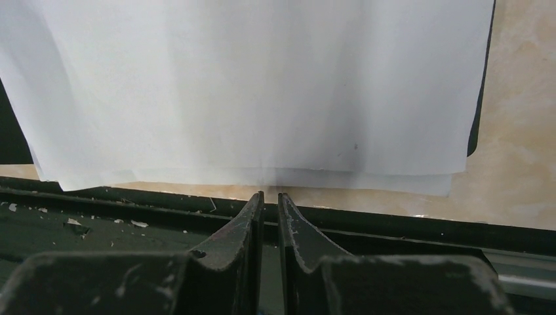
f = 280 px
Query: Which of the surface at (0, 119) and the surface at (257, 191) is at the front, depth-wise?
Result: That's the surface at (257, 191).
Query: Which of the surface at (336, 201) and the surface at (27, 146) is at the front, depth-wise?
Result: That's the surface at (336, 201).
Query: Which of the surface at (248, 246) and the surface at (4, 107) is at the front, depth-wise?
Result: That's the surface at (248, 246).
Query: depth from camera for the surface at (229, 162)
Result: The camera is 151 mm from the surface at (229, 162).
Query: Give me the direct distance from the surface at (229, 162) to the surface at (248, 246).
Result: approx 75 mm
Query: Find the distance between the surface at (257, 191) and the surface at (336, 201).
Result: Roughly 43 mm in a straight line.
